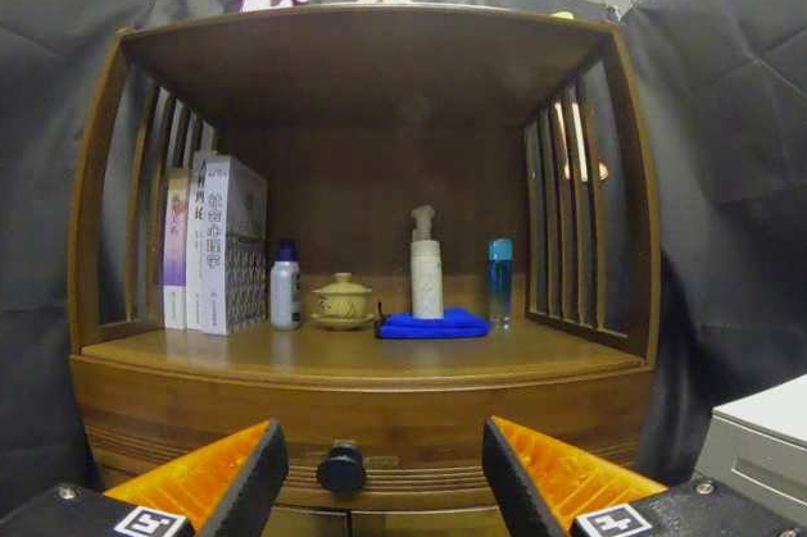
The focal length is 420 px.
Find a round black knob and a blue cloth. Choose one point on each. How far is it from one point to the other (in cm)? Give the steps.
Round black knob: at (340, 472), depth ≈ 26.8 cm
Blue cloth: at (454, 324), depth ≈ 50.1 cm
Offset across the image ≈ 14.4 cm
Depth offset = 50.1 − 26.8 = 23.3 cm
Straight-line distance = √(offset across the image² + depth offset²) = √(14.4² + 23.3²) = 27.4 cm
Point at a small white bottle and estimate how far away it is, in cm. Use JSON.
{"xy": [284, 277], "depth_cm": 54.0}
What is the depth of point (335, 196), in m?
0.684
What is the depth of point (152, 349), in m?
0.367
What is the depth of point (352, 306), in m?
0.548
